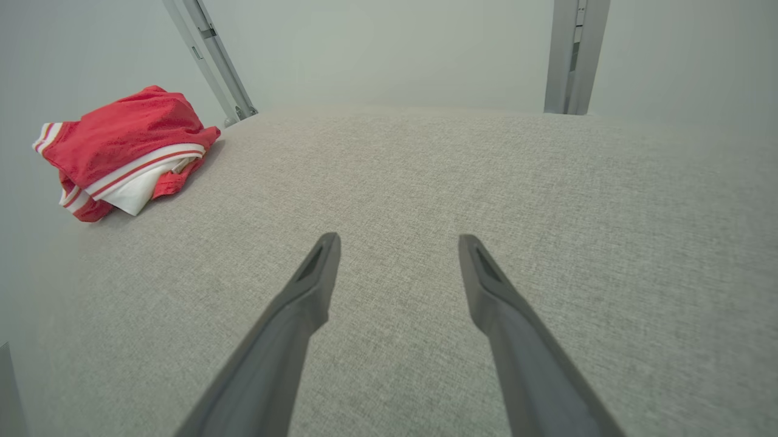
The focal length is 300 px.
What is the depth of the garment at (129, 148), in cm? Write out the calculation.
Real span ≈ 11.9 cm
Edge pixels: (113, 102), (148, 200)
Span in the image = √((148 - 113)² + (200 - 102)²) = 104 px
Distance from the camera = focal length × real span / span in the image = 300 × 11.9 / 104 = 34.3 cm
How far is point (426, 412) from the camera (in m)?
0.130
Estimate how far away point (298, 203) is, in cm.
26.8
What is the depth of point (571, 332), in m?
0.138
